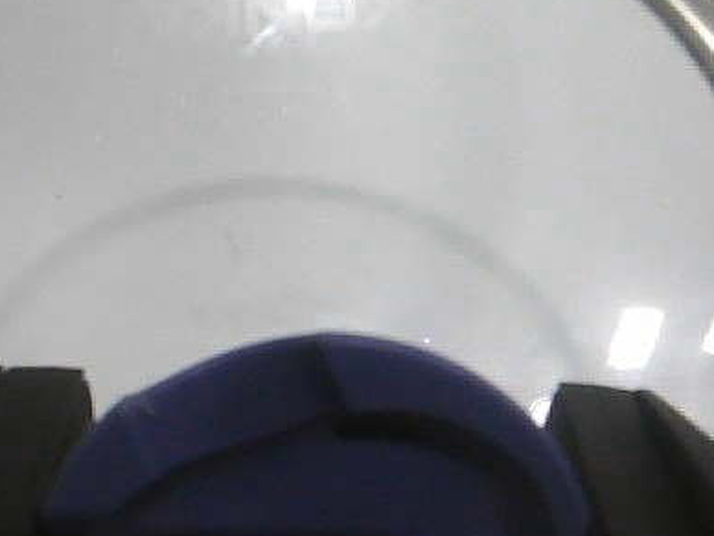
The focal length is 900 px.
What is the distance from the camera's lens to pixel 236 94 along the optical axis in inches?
8.68

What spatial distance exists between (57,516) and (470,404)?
39 millimetres

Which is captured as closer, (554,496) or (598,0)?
(554,496)

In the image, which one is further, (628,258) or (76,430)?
(628,258)

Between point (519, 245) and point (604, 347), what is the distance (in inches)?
1.37

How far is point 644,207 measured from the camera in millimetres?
232

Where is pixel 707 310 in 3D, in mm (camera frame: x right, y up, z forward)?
(90, -11, 238)

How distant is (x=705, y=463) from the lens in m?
0.092

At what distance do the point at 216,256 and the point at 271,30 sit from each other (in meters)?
0.058

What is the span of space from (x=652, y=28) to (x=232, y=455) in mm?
182

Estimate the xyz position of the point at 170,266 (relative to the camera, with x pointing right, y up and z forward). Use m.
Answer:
(-0.047, 0.000, 0.226)

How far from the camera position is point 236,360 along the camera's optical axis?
3.30 inches

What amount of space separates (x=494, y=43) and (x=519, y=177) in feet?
0.112

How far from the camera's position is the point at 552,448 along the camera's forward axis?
88 millimetres

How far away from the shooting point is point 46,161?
220 mm

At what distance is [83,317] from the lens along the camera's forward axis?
0.227m

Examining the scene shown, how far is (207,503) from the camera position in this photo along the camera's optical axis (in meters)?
0.085

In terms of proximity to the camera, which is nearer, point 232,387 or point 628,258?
point 232,387

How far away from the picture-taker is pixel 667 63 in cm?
22.7

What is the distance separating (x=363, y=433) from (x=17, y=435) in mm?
36

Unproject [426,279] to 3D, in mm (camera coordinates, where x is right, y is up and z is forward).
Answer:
(18, -3, 231)
